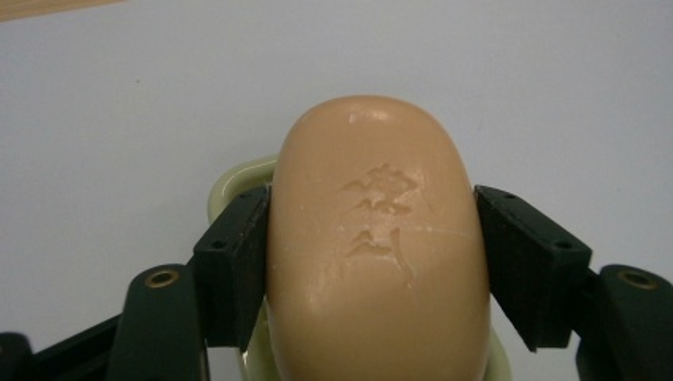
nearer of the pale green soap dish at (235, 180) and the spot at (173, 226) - the pale green soap dish at (235, 180)
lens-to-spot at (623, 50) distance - 24.3cm
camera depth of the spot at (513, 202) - 8.8cm
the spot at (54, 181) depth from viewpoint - 17.7cm
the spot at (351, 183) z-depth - 8.3cm
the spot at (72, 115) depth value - 20.0cm
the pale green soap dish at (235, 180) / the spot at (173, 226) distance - 4.9cm
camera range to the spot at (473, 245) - 8.3cm
